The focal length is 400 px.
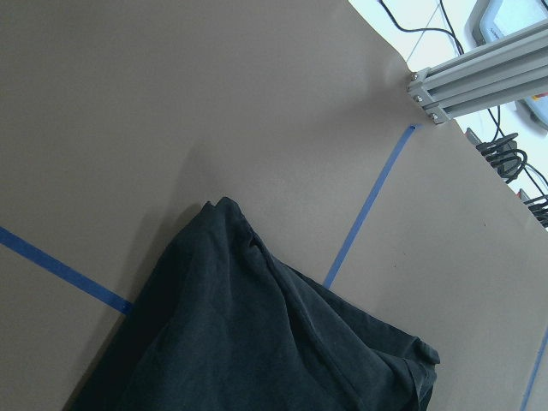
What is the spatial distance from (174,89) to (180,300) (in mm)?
185

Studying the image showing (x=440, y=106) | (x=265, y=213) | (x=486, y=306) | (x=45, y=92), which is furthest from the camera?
(x=486, y=306)

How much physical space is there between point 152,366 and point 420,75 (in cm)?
42.3

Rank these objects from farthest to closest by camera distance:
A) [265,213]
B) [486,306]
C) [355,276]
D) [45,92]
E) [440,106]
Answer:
[486,306]
[440,106]
[355,276]
[265,213]
[45,92]

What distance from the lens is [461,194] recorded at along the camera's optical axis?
0.529 m

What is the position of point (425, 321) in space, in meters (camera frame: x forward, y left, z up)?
(0.487, -0.184, -0.139)

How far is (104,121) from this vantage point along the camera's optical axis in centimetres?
32.7

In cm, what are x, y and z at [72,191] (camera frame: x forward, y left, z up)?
(31.3, 15.9, 1.3)

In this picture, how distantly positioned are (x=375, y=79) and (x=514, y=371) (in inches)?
17.84

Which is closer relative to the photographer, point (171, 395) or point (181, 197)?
point (171, 395)

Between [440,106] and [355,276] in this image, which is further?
[440,106]

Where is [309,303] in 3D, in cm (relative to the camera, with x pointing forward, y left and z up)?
(39.5, -3.5, -9.5)

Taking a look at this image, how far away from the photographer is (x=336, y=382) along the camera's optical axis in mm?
417

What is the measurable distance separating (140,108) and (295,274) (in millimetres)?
206

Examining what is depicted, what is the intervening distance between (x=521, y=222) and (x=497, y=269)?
0.090m

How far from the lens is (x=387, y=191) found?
46.8 cm

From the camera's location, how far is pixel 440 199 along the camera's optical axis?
0.510 m

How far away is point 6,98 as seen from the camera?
296 millimetres

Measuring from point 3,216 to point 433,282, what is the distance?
0.456 m

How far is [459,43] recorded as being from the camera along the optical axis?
70.4 cm

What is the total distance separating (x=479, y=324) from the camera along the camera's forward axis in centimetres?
53.3

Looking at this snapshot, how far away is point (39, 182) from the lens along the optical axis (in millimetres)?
303

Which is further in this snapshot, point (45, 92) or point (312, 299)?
point (312, 299)
